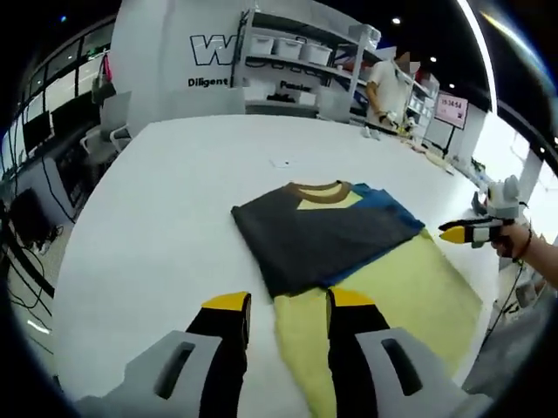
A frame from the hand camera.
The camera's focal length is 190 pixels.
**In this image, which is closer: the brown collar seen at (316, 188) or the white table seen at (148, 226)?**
white table

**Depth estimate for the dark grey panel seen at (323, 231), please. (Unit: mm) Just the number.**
266

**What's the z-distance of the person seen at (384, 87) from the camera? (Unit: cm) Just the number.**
109.7

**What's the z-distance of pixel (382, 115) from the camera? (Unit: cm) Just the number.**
119.6

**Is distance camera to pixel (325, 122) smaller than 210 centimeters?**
Yes

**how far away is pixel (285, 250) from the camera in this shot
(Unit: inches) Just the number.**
8.8

